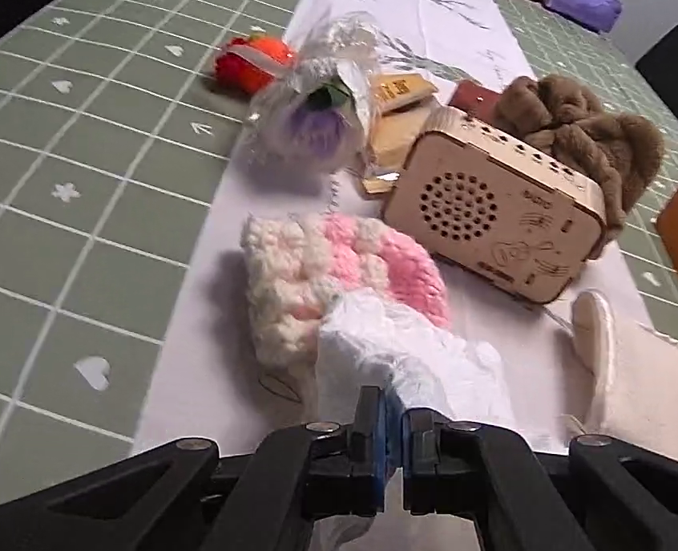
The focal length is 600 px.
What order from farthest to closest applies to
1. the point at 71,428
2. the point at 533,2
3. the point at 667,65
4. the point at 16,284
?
the point at 533,2 → the point at 667,65 → the point at 16,284 → the point at 71,428

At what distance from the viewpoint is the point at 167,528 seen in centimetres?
7.6

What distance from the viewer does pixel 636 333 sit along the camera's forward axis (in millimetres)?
305

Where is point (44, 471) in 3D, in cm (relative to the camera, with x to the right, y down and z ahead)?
(-10.1, 6.6, 17.8)

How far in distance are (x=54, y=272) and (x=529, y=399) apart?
0.228 m

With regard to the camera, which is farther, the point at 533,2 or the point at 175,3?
the point at 533,2

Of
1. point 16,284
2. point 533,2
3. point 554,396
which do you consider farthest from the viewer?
point 533,2

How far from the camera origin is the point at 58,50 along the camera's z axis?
1.189 feet

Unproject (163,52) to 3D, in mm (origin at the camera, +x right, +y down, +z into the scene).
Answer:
(-130, -160, 403)

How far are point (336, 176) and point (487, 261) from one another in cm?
10.6

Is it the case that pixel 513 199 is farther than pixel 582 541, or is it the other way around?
pixel 513 199

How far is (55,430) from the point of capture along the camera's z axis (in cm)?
19.1

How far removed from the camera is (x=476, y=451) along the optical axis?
10.0 centimetres

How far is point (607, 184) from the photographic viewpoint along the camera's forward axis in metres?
0.342

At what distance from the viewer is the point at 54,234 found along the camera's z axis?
0.831 ft

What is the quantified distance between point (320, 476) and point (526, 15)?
101.2 cm

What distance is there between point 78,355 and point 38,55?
246 mm

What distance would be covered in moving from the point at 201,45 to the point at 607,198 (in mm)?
315

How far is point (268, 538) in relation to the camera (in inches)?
2.75

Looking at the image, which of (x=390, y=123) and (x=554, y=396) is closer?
(x=554, y=396)

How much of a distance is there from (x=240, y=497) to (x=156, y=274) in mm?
193

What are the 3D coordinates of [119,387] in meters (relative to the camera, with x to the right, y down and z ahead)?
(-0.083, 0.042, 0.213)

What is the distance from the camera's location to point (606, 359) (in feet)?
0.896
